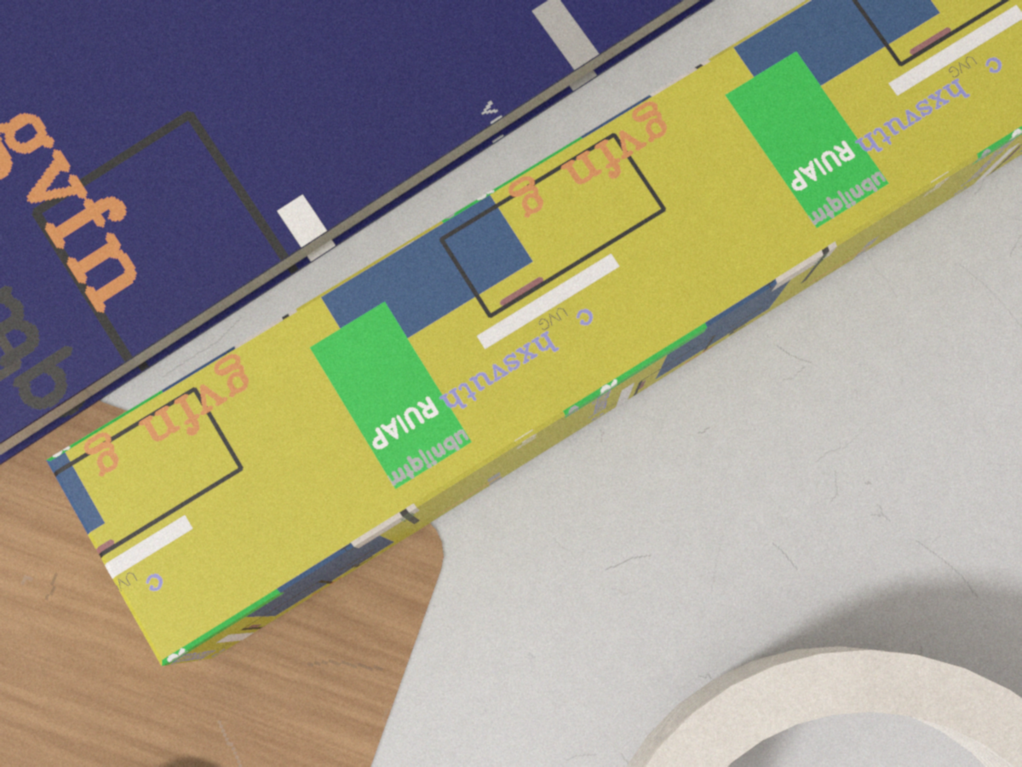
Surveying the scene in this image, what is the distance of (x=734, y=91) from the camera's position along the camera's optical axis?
23.8cm

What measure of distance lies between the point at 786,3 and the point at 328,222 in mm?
108

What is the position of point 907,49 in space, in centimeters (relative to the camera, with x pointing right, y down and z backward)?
(7.1, -6.0, -23.9)

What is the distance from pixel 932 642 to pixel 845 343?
6.1cm

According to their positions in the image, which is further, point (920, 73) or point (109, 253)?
point (109, 253)

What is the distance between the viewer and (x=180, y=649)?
22.4 centimetres

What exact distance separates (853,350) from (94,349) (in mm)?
151

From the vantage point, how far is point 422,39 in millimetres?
268

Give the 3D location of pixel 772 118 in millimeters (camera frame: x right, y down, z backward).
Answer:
(47, -47, -237)

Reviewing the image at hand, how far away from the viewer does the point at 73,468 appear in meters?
0.230

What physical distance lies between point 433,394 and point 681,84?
0.071 meters

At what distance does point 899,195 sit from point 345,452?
107mm

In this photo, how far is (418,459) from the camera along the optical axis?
0.750 feet

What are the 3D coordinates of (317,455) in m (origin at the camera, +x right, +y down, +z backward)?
(-0.033, 0.012, -0.229)

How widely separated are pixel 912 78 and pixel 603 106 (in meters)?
0.066

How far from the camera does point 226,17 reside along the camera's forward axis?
10.61 inches

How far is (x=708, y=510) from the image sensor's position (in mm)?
263

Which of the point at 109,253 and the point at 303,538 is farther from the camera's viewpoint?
the point at 109,253

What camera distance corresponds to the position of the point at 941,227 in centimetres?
27.1

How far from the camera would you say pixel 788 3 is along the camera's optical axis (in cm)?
28.0
